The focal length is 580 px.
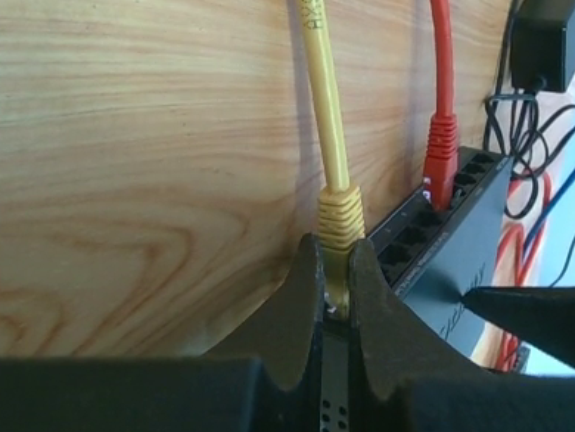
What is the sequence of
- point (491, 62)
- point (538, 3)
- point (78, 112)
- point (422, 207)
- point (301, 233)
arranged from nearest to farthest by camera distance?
point (78, 112)
point (301, 233)
point (422, 207)
point (491, 62)
point (538, 3)

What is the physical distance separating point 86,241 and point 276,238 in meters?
0.06

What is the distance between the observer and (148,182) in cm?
10.0

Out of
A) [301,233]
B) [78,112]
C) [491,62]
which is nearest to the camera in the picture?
[78,112]

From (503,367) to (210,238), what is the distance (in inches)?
21.15

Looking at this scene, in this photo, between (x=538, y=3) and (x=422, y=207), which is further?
(x=538, y=3)

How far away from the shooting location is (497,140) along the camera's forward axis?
31.4 centimetres

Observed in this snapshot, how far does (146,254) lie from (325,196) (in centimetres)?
5.1

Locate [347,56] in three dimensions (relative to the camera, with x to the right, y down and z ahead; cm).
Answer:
(1.6, -4.2, 15.0)

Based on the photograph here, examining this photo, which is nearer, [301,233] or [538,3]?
[301,233]

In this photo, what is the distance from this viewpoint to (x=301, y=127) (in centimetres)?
13.9

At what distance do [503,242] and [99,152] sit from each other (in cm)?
38.4

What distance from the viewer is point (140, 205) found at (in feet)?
0.33

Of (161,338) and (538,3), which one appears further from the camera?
(538,3)

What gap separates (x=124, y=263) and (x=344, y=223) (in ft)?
0.19

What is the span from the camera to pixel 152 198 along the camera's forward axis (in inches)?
4.03

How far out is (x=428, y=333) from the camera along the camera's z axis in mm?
89

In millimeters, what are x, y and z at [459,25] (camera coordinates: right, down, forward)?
(70, -78, 225)

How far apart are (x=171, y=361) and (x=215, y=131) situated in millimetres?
81

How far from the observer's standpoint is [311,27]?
12.1 centimetres

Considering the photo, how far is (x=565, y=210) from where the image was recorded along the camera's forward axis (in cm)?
82.1

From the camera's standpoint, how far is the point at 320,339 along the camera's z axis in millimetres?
88

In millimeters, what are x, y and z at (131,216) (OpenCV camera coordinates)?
(-26, 0, 99)
